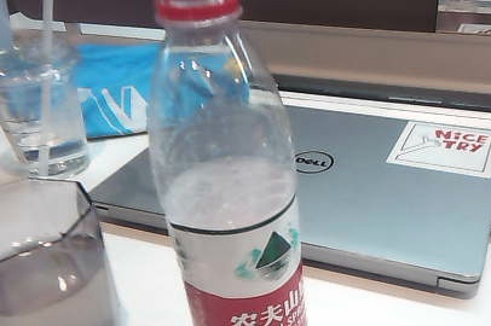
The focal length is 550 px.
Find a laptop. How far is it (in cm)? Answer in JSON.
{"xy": [397, 194], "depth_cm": 44.0}
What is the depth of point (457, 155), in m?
0.489
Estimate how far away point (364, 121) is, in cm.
55.4
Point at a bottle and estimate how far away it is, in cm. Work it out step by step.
Location: (219, 134)
Edges: (157, 192), (294, 168)
Apparent span = √((294 - 157)² + (192 - 168)²) = 139 px
Actual span ≈ 5.9 cm
Depth = focal length · actual span / apparent span = 550 · 5.9 / 139 = 23.3 cm
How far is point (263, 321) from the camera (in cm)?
26.8
